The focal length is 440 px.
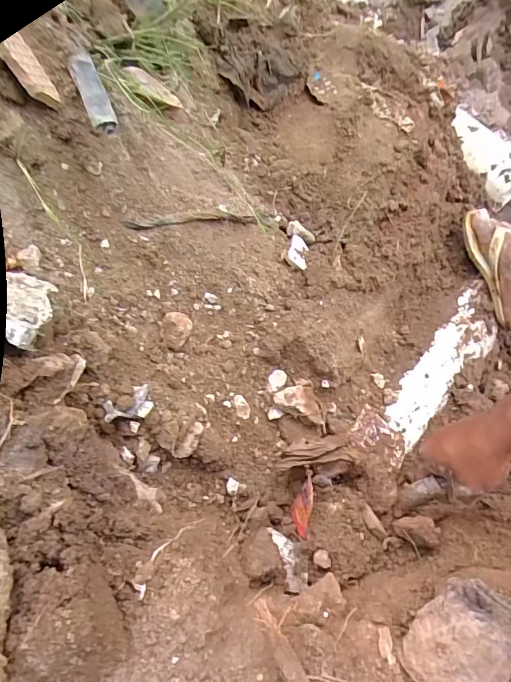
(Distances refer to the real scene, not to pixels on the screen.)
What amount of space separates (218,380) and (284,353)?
0.100 meters

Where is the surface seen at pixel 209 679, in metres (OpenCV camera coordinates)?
(-0.033, 0.240, 0.309)

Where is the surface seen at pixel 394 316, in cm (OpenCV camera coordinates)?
(23.0, -4.0, 72.4)

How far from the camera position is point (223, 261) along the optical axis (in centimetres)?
53.5

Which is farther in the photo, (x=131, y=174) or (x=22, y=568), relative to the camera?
(x=131, y=174)

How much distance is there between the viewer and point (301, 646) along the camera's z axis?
349mm

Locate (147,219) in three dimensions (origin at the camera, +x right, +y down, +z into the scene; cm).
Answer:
(-11.8, -13.3, 47.8)

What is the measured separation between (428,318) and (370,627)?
502 millimetres

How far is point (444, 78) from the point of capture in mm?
926

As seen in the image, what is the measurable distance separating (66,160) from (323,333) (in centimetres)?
36.1

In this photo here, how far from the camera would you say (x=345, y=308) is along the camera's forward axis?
0.626m

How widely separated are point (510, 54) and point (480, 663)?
106.0 centimetres

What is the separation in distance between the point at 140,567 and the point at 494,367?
0.715 m

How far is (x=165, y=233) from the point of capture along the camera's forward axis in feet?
1.619

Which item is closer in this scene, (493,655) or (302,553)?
(493,655)

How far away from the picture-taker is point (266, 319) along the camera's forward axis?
0.551 meters

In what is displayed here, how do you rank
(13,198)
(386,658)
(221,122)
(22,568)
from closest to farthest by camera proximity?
(22,568), (386,658), (13,198), (221,122)

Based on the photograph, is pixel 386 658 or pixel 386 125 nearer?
pixel 386 658

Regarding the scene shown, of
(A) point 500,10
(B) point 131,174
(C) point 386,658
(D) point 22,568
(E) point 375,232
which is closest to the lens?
(D) point 22,568

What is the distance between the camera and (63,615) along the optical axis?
0.774 feet

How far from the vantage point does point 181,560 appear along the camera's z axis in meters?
0.352

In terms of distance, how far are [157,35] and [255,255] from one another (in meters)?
0.261

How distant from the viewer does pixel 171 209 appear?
49.4cm
